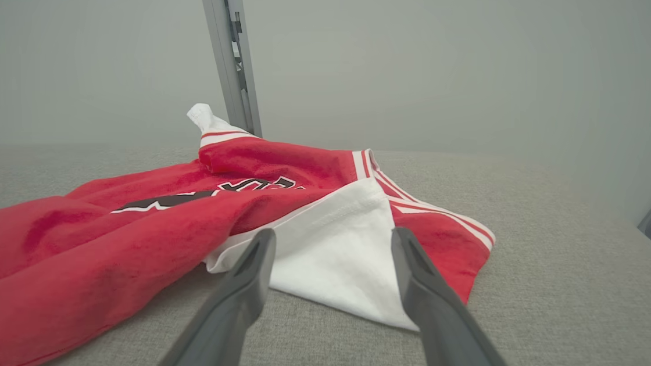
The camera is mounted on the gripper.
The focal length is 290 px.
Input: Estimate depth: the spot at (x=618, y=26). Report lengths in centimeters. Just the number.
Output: 46.4
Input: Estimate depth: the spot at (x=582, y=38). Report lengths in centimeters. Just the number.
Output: 48.4
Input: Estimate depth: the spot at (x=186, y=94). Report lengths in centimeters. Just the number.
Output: 63.4
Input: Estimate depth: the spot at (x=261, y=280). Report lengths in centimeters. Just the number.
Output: 8.2
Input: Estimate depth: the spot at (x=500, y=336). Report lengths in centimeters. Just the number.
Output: 15.9
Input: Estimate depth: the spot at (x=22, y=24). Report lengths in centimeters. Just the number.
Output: 57.7
